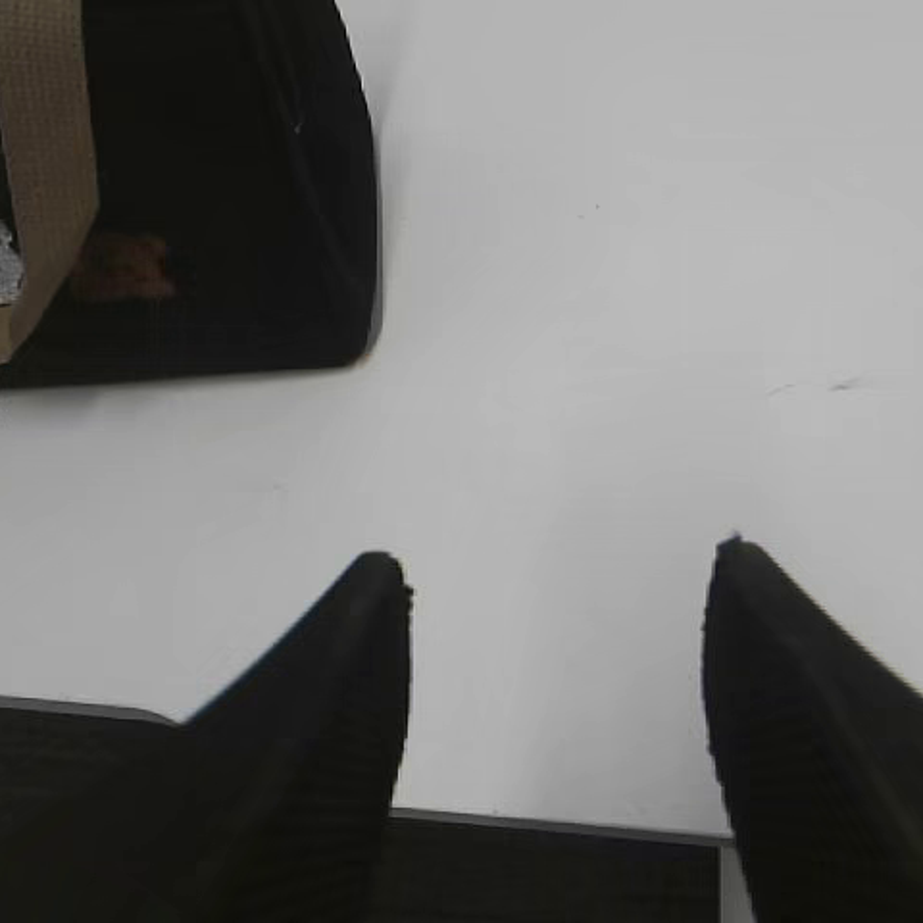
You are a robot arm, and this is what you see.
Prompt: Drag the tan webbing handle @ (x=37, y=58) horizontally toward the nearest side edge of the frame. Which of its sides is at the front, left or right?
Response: left

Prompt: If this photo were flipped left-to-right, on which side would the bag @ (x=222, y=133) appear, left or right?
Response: right

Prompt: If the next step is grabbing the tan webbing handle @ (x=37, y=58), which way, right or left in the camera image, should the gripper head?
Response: left

